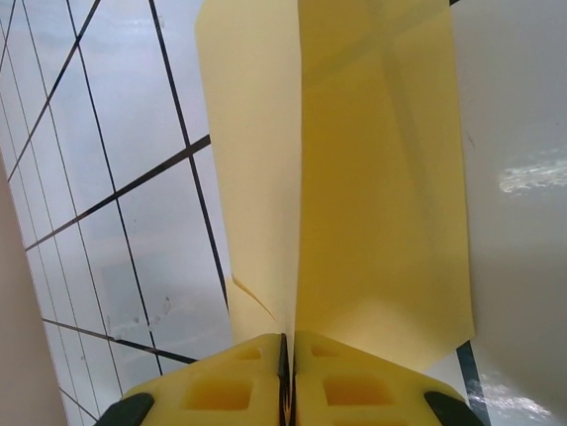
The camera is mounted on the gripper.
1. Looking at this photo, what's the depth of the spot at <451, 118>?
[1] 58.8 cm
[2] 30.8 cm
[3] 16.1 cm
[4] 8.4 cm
4
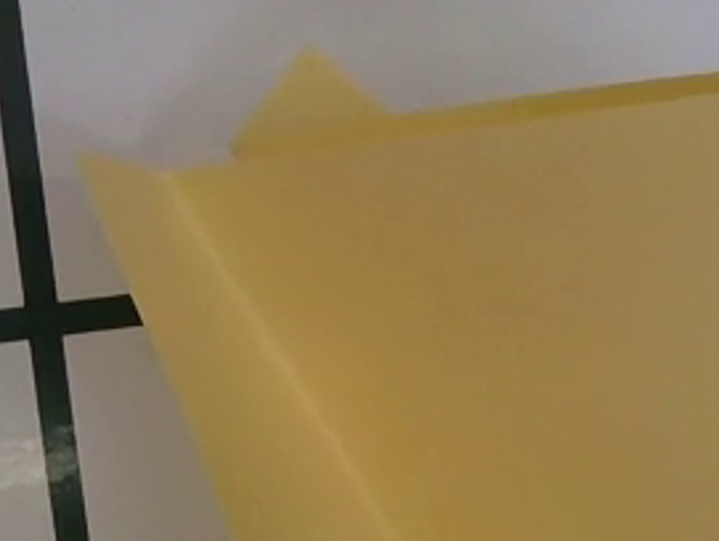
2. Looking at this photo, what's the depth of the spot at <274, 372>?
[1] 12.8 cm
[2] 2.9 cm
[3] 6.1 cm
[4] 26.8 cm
1
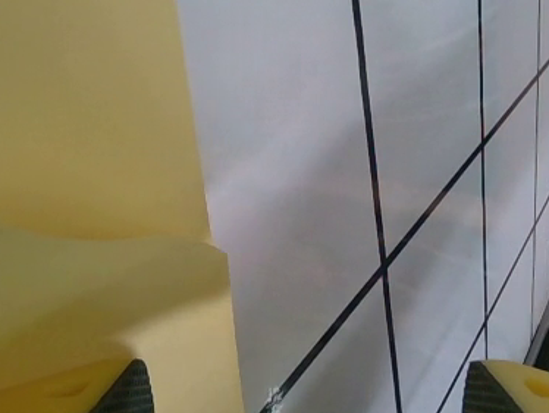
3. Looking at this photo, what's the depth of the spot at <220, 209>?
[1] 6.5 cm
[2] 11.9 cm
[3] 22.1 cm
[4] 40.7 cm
2
